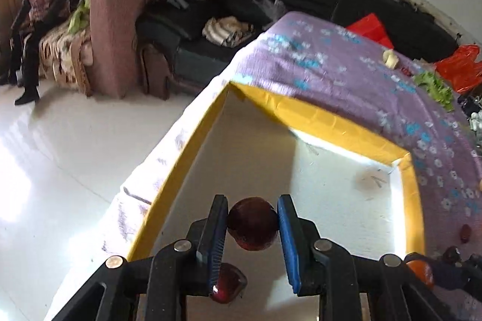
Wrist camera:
Pick the orange seen at (421,268) as your reference: is the dark maroon round fruit seen at (253,221) to the left or to the right in the frame? left
If the orange seen at (421,268) were picked up and set down at the dark red fruit seen at (232,280), which way would it have moved across the image: left or right? left
If the dark maroon round fruit seen at (253,221) were slid to the dark red fruit seen at (232,280), which way would it move in the image, down or up? down
